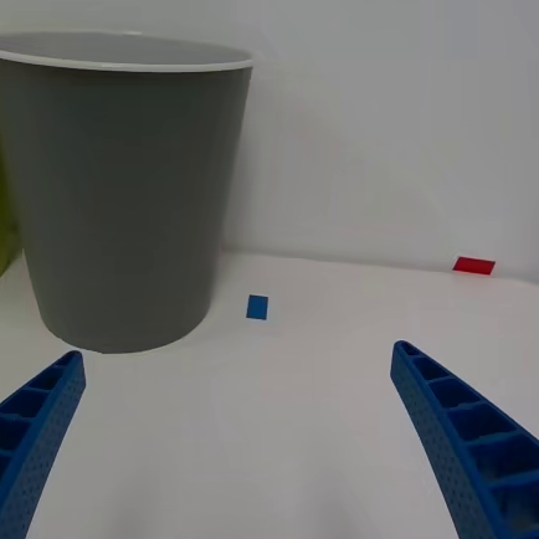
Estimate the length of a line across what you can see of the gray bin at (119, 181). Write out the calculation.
Actual size ≈ 28.4 cm
Opposite edges: (106, 350), (110, 32)
Size in the image = √((110 − 106)² + (350 − 32)²) = 318 px
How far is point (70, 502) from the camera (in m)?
0.278
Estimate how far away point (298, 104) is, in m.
0.488
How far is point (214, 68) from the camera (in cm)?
30.2
